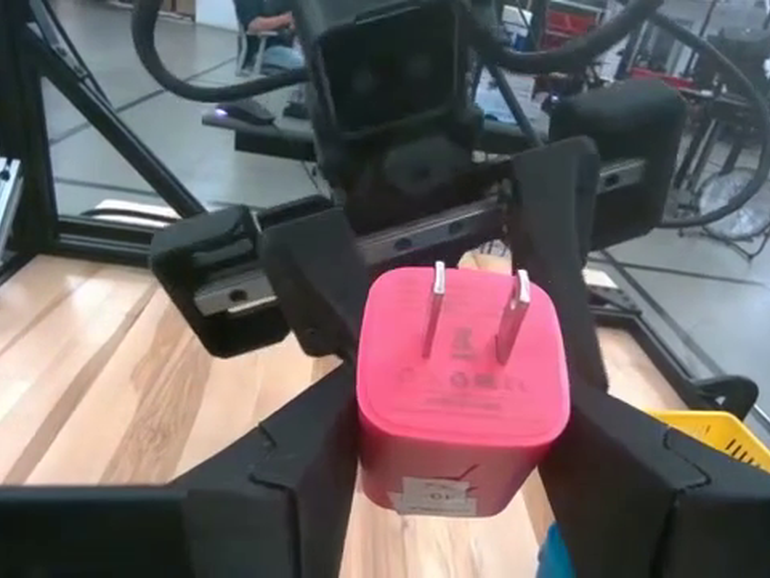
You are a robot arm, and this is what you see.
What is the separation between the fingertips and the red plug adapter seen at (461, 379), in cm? approximately 2.6 centimetres
